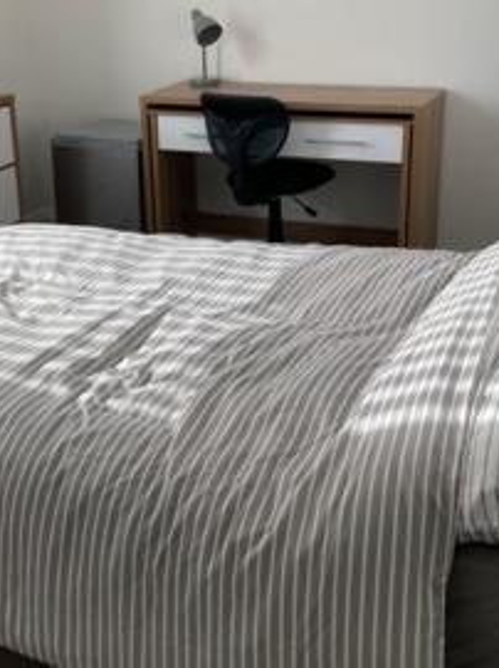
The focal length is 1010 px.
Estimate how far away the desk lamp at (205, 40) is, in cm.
415.2
